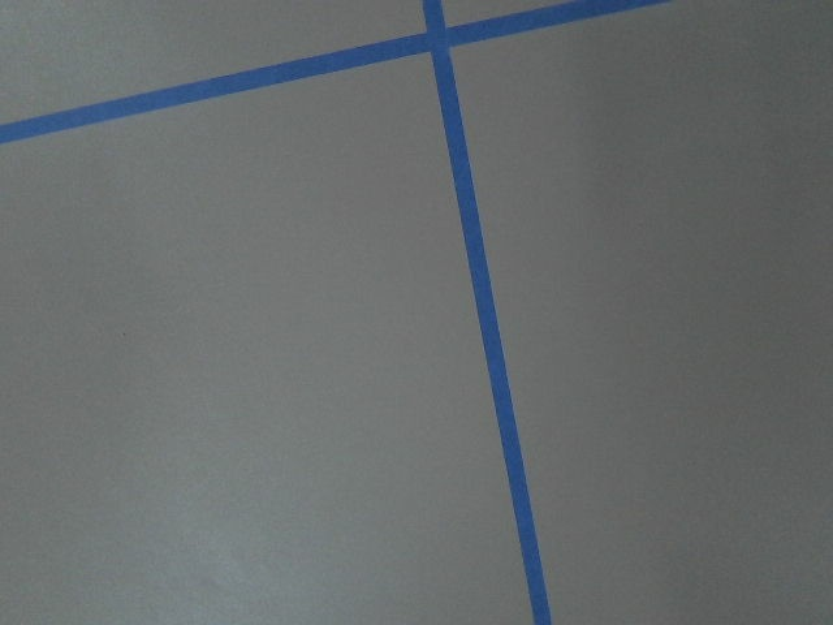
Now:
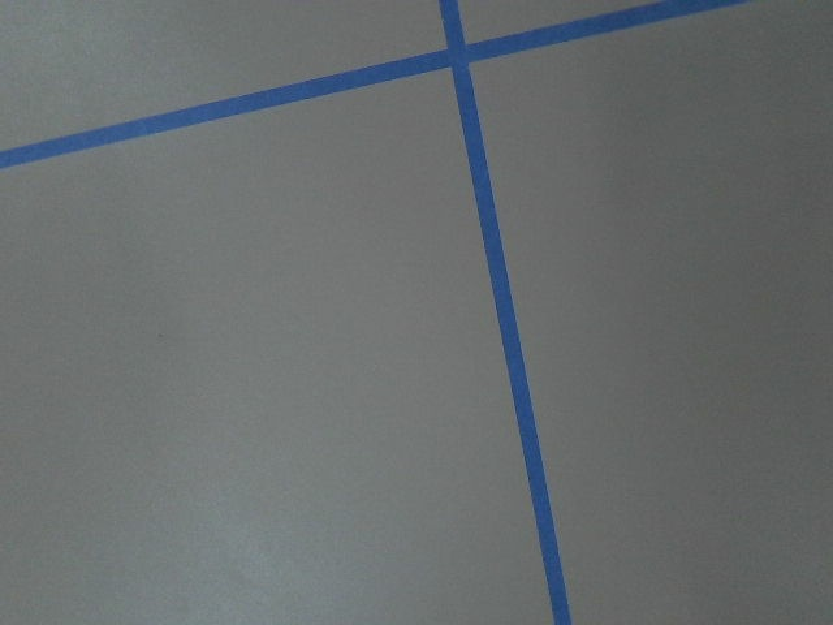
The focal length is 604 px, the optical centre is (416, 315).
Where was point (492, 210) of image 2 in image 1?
[473, 202]
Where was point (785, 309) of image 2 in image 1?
[772, 306]
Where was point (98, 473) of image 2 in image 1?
[60, 476]
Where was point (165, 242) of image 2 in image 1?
[129, 234]
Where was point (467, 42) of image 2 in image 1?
[448, 25]
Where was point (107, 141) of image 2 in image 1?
[65, 126]
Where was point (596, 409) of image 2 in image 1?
[579, 409]
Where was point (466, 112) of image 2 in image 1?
[446, 100]
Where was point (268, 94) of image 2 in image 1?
[238, 78]
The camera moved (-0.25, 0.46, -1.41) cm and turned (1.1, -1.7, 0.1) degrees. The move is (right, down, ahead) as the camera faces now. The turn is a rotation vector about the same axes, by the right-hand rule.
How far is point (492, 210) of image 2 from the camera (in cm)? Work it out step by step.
Same point in image 1: (473, 202)
Lens distortion: small
Without the rotation = (473, 202) rotated by (-1.1, 1.7, -0.1) degrees = (491, 214)
Shift in y = 214 - 210 = 4 px, too small to triangulate
Depth by eye ~ 34.5 cm
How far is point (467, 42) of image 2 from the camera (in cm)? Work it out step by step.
Same point in image 1: (448, 25)
Lens distortion: small
Without the rotation = (448, 25) rotated by (-1.1, 1.7, -0.1) degrees = (465, 39)
Shift in y = 39 - 42 = -3 px, too small to triangulate
Depth by eye ~ 33.5 cm
